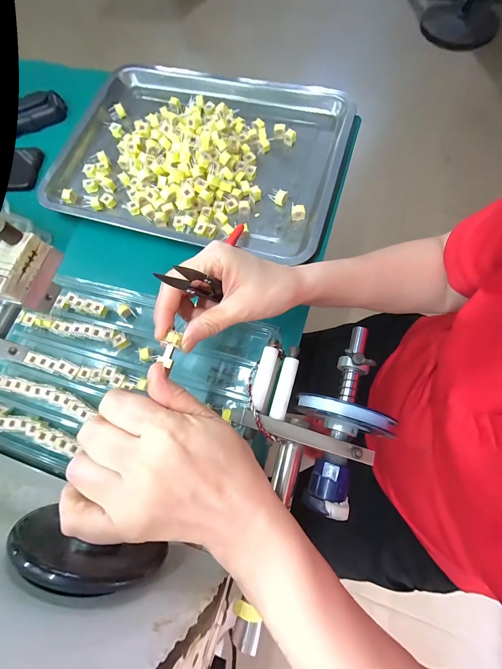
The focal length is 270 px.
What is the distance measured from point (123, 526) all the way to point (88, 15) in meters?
2.019

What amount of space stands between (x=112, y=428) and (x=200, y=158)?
34.3cm

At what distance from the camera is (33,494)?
217 millimetres

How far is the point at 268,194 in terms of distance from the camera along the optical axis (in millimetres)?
366

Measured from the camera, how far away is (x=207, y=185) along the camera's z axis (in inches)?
13.72

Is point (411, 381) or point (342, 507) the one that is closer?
point (342, 507)

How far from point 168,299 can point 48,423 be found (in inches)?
8.90

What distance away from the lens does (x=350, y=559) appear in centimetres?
40.1

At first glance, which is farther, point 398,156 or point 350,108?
point 398,156

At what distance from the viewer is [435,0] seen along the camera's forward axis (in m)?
1.042

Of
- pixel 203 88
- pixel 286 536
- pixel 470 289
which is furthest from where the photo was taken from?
pixel 203 88

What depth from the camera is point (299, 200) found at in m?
0.362

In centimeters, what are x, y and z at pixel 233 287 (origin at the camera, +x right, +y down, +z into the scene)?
(-1.3, -3.7, 21.2)

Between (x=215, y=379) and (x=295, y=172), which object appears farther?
(x=295, y=172)

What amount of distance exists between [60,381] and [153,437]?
0.218 meters

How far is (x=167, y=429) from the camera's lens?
15.7 centimetres

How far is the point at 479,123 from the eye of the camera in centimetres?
114.9

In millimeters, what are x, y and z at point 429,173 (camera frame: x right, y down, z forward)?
(949, -855, 1433)

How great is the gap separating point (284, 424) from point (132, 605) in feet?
0.441

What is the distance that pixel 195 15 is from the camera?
3.835ft

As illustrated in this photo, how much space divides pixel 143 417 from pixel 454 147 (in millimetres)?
1761

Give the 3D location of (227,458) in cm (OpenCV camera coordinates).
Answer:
(-1.5, 7.9, 17.1)

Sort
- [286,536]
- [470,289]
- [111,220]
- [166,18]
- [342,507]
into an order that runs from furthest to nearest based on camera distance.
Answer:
[166,18], [111,220], [470,289], [342,507], [286,536]
